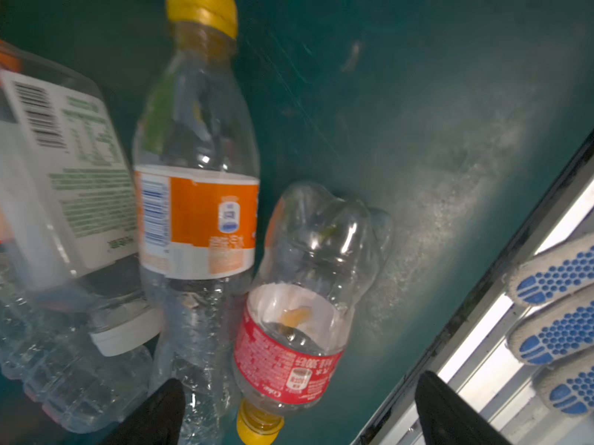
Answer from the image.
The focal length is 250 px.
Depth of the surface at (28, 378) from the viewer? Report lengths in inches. 5.9 inches
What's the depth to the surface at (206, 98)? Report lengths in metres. 0.114 metres
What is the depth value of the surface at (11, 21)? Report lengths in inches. 6.9 inches
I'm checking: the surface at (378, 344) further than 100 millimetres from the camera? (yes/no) Yes
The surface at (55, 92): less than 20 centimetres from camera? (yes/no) Yes
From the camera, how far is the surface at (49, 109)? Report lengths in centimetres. 13.3 centimetres
